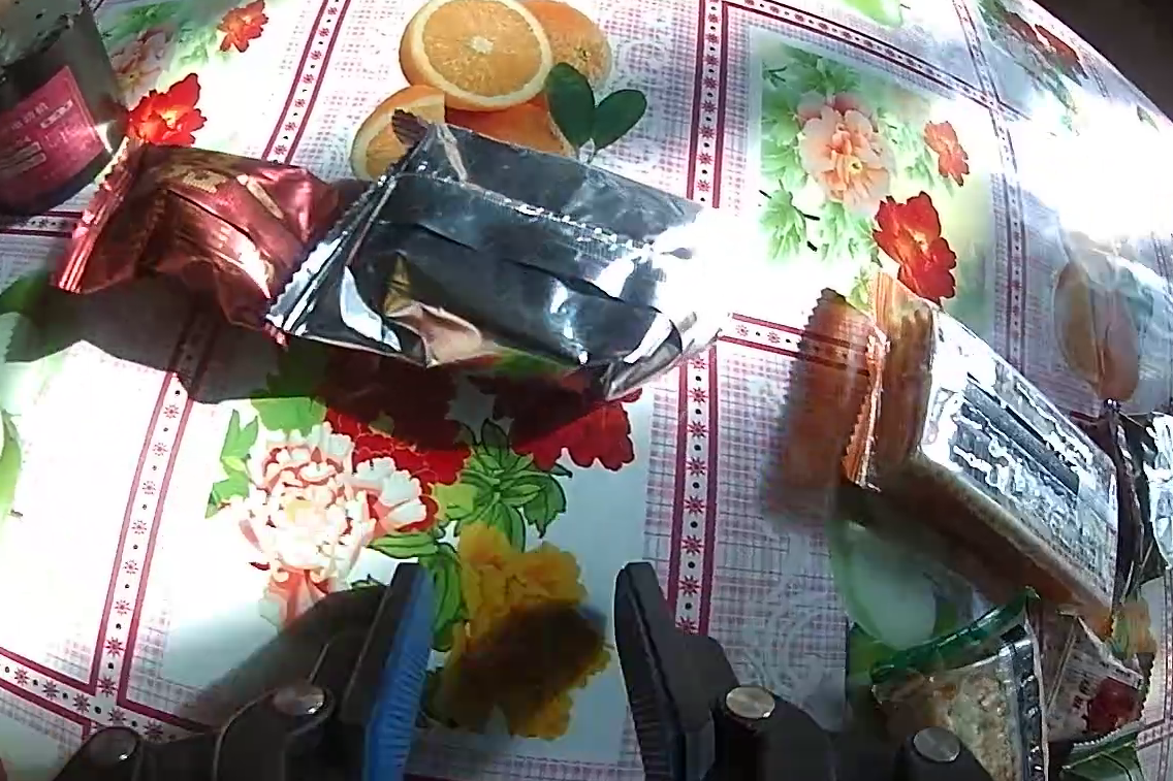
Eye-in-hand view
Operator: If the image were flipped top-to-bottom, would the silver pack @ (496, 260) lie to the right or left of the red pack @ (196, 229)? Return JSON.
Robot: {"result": "right"}
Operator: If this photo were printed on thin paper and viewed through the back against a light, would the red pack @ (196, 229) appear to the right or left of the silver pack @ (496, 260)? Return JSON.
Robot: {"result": "right"}
